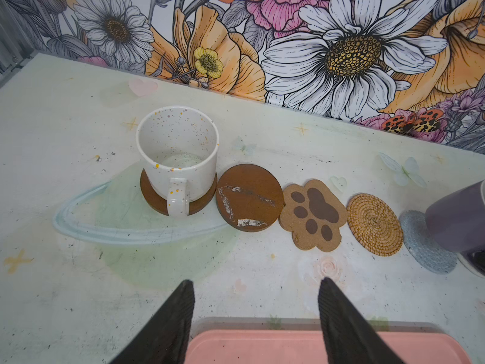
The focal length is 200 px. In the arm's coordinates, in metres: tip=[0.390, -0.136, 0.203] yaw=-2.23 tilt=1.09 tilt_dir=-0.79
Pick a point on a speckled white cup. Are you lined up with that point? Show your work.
Speckled white cup: pixel (178, 151)
Going straight down, the gripper lands at: (217, 316)
Offset right in the picture ≈ -0.081 m
Offset up in the picture ≈ 0.196 m
Picture right, in the arm's axes = (cos(yaw), sin(yaw)) = (cos(-2.23), sin(-2.23)) = (-0.612, -0.790)
Picture up, in the arm's axes = (-sin(yaw), cos(yaw)) = (0.790, -0.612)
Move = offset right × picture right + offset up × picture up = -0.081 × (-0.612, -0.790) + 0.196 × (0.790, -0.612) = (0.204, -0.056) m
Target = tip + move = (0.390, -0.136) + (0.204, -0.056) = (0.594, -0.192) m
Distance to move = √(0.204² + (-0.056)²) = 0.212 m
Lined up (within 0.02 m)? 0.212 ≥ 0.02, so no
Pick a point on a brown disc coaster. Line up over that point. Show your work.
Brown disc coaster: pixel (153, 202)
Going straight down, the gripper lands at: (217, 316)
Offset right in the picture ≈ -0.101 m
Offset up in the picture ≈ 0.124 m
Picture right, in the arm's axes = (cos(yaw), sin(yaw)) = (cos(-2.23), sin(-2.23)) = (-0.612, -0.790)
Picture up, in the arm's axes = (-sin(yaw), cos(yaw)) = (0.790, -0.612)
Move = offset right × picture right + offset up × picture up = -0.101 × (-0.612, -0.790) + 0.124 × (0.790, -0.612) = (0.160, 0.004) m
Target = tip + move = (0.390, -0.136) + (0.160, 0.004) = (0.550, -0.132) m
Distance to move = √(0.160² + 0.004²) = 0.160 m
Lined up already (within 0.02 m)? 0.160 ≥ 0.02, so no
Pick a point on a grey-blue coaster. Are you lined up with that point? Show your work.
Grey-blue coaster: pixel (421, 249)
Going straight down, the gripper lands at: (217, 316)
Offset right in the picture ≈ 0.341 m
Offset up in the picture ≈ 0.090 m
Picture right, in the arm's axes = (cos(yaw), sin(yaw)) = (cos(-2.23), sin(-2.23)) = (-0.612, -0.790)
Picture up, in the arm's axes = (-sin(yaw), cos(yaw)) = (0.790, -0.612)
Move = offset right × picture right + offset up × picture up = 0.341 × (-0.612, -0.790) + 0.090 × (0.790, -0.612) = (-0.138, -0.324) m
Target = tip + move = (0.390, -0.136) + (-0.138, -0.324) = (0.252, -0.460) m
Distance to move = √((-0.138)² + (-0.324)²) = 0.352 m
Lined up (within 0.02 m)? 0.352 ≥ 0.02, so no
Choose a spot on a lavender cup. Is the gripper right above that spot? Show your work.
Lavender cup: pixel (478, 217)
Going straight down, the gripper lands at: (217, 316)
Offset right in the picture ≈ 0.325 m
Offset up in the picture ≈ 0.098 m
Picture right, in the arm's axes = (cos(yaw), sin(yaw)) = (cos(-2.23), sin(-2.23)) = (-0.612, -0.790)
Picture up, in the arm's axes = (-sin(yaw), cos(yaw)) = (0.790, -0.612)
Move = offset right × picture right + offset up × picture up = 0.325 × (-0.612, -0.790) + 0.098 × (0.790, -0.612) = (-0.121, -0.317) m
Target = tip + move = (0.390, -0.136) + (-0.121, -0.317) = (0.269, -0.453) m
Distance to move = √((-0.121)² + (-0.317)²) = 0.339 m
Lined up (within 0.02 m)? 0.339 ≥ 0.02, so no
